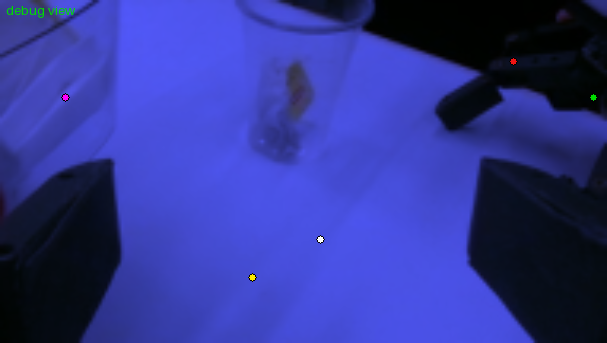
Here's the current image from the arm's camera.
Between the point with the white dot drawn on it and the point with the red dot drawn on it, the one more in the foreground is the point with the white dot drawn on it.
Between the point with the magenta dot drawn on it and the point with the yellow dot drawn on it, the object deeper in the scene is the point with the yellow dot drawn on it.
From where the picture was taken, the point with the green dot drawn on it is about 10.9in away.
